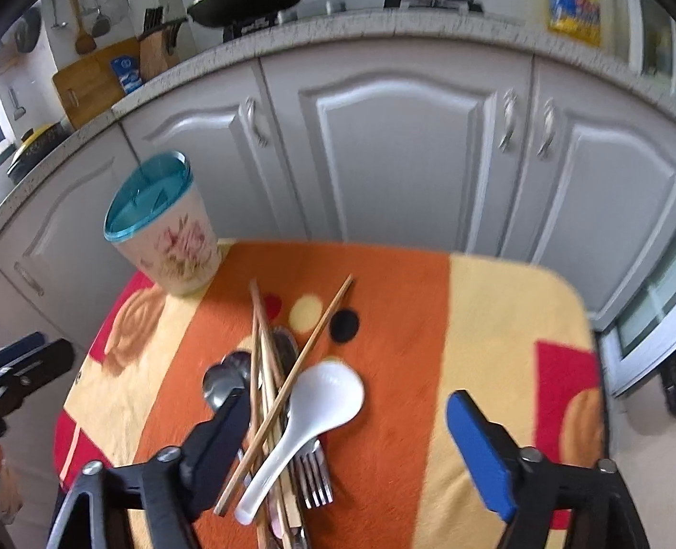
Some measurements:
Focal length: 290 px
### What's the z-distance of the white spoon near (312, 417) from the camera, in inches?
7.7 inches.

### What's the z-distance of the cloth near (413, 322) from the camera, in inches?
9.8 inches.

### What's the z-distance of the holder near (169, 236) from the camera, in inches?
10.2 inches.

